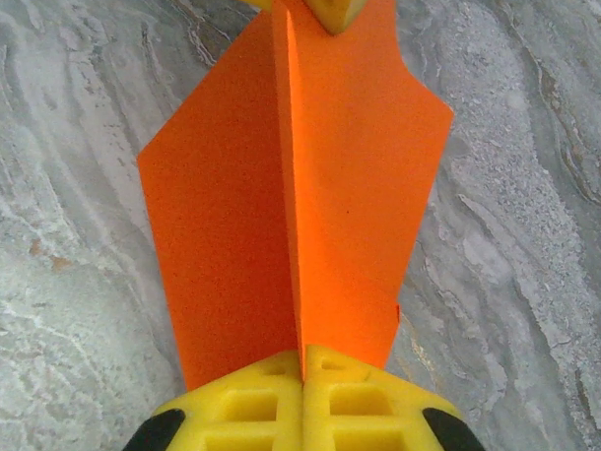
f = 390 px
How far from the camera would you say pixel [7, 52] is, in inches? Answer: I'd say 4.7 in.
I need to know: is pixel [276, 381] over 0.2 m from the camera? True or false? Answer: False.
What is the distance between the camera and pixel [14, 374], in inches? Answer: 3.7 in from the camera.
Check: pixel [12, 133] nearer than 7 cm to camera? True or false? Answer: False.
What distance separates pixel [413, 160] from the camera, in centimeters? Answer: I'd say 15.2 cm.
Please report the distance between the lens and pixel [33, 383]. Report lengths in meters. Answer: Somewhere near 0.095 m.
